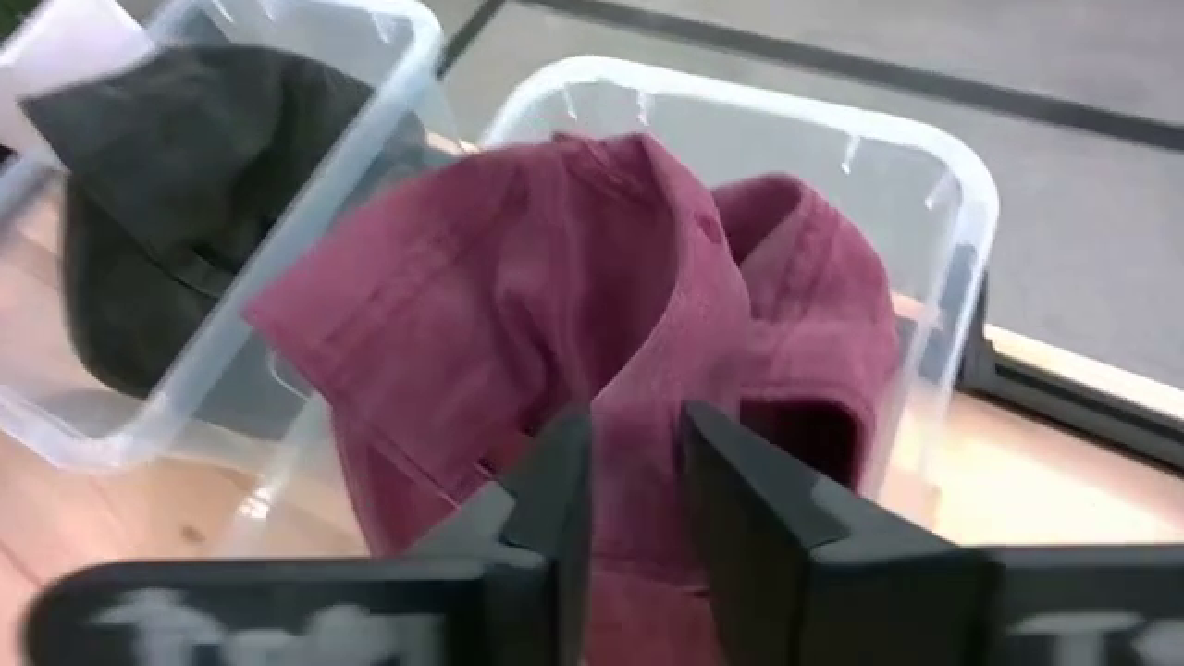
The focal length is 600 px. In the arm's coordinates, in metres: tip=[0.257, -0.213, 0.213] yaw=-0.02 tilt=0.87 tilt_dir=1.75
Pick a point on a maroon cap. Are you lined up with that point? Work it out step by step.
Maroon cap: at (554, 317)
Where the gripper would land if lowered straight down: (658, 456)
Error right in the image ≈ -0.033 m
Error up in the image ≈ 0.054 m
Image right, in the arm's axes = (cos(yaw), sin(yaw)) = (cos(-0.02), sin(-0.02)) = (1.000, -0.020)
Image up, in the arm's axes = (-sin(yaw), cos(yaw)) = (0.020, 1.000)
Move = error right × image right + error up × image up = -0.033 × (1.000, -0.020) + 0.054 × (0.020, 1.000) = (-0.032, 0.055) m
Target = tip + move = (0.257, -0.213) + (-0.032, 0.055) = (0.225, -0.158) m
Distance to move = √((-0.032)² + 0.055²) = 0.064 m
Lined up (within 0.02 m)? 0.064 ≥ 0.02, so no
